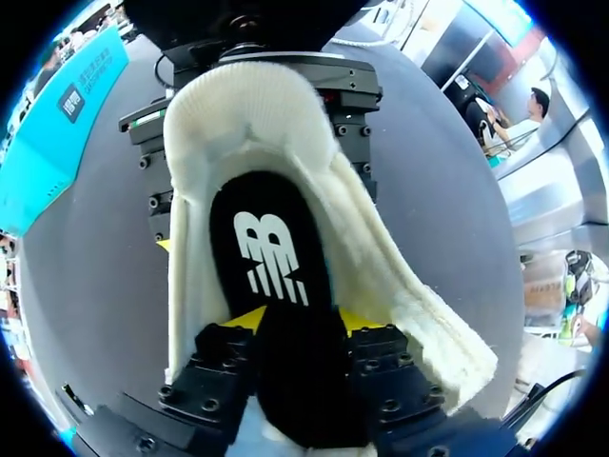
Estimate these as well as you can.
For my depth test, please say which of the spot at pixel (446, 192) and the spot at pixel (134, 285) is the farther object.

The spot at pixel (446, 192)

Tell me if the spot at pixel (316, 61) is nearer to the camera than 0.15 metres.

Yes

For the spot at pixel (369, 160) and the spot at pixel (383, 146), which is farther from the camera?

The spot at pixel (383, 146)

How much distance separates the camera from the spot at pixel (346, 87)?

Approximately 0.071 metres

What depth does the camera see the spot at pixel (343, 182) at?

Approximately 0.066 metres

